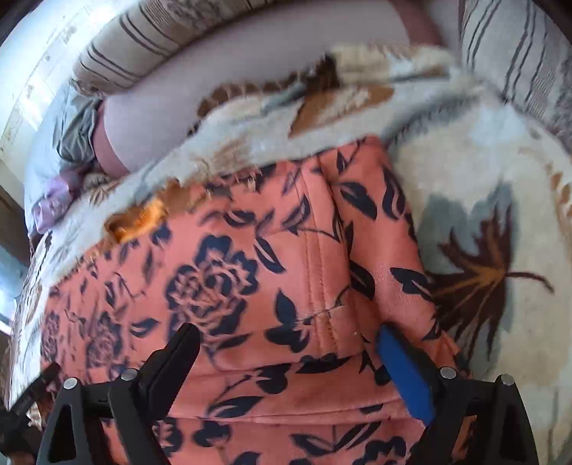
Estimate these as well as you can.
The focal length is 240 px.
Query: In terms of depth, which comes first from the camera: the surface at (327,383) or the surface at (91,230)?
Result: the surface at (327,383)
Query: Along the viewing direction, how far away is the surface at (225,83)?
Result: 30.2 cm
Query: Out of the surface at (374,110) and the surface at (321,422), which is closer in?
Result: the surface at (321,422)
Query: Depth reading at the surface at (467,332)?
Result: 8.2 cm
